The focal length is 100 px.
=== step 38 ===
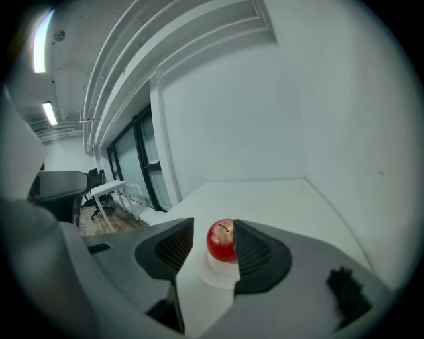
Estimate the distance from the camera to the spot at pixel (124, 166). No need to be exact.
~205 centimeters
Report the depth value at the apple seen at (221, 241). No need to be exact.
~14 centimeters
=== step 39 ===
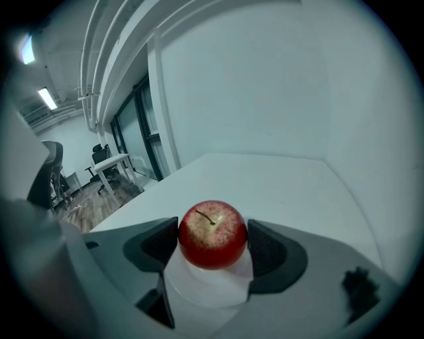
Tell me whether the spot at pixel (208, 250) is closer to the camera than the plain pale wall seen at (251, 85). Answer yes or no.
yes
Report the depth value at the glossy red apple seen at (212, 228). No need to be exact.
~7 centimeters
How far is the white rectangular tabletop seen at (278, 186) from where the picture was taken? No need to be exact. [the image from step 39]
~24 centimeters
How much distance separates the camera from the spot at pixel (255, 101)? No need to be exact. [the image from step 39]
~37 centimeters
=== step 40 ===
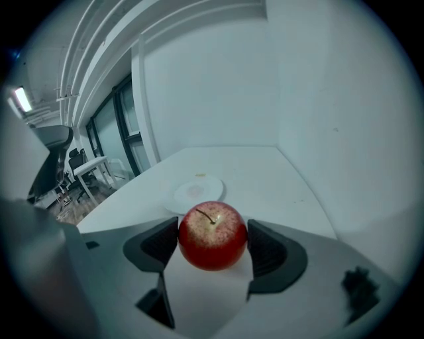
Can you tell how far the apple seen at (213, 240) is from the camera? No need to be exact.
~6 centimeters
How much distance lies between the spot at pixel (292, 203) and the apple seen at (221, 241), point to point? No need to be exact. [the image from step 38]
~30 centimeters
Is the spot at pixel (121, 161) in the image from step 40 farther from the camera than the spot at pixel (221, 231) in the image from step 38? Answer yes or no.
yes
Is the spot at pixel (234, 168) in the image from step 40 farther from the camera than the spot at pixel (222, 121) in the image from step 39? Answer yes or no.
no
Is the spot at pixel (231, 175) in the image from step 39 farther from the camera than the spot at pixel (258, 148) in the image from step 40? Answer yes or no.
no
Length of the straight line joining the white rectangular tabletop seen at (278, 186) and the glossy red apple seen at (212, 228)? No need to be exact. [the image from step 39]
~24 centimeters
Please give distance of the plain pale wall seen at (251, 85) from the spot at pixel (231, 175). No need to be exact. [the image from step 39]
~39 centimeters
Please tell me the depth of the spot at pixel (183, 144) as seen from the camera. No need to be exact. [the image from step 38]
~71 centimeters
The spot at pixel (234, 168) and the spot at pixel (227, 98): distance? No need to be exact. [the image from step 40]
~41 centimeters
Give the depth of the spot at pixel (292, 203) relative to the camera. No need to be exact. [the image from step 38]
~28 centimeters
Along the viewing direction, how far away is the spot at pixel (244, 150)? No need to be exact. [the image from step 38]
~54 centimeters
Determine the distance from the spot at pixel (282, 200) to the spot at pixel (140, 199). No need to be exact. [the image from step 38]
~264 centimeters
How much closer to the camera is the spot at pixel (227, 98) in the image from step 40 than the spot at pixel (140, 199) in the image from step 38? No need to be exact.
149 centimeters
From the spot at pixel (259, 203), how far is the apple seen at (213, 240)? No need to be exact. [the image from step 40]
~18 centimeters
